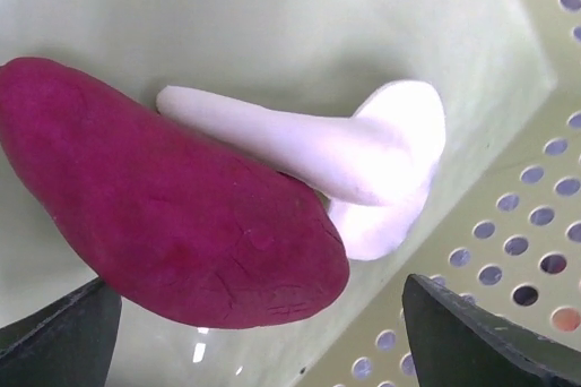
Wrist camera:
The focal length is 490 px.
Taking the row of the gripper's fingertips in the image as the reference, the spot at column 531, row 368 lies below it.
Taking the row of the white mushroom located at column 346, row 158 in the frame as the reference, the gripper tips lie below it.
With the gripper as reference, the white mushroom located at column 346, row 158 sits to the right.
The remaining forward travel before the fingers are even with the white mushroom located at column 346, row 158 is 2.1 centimetres.
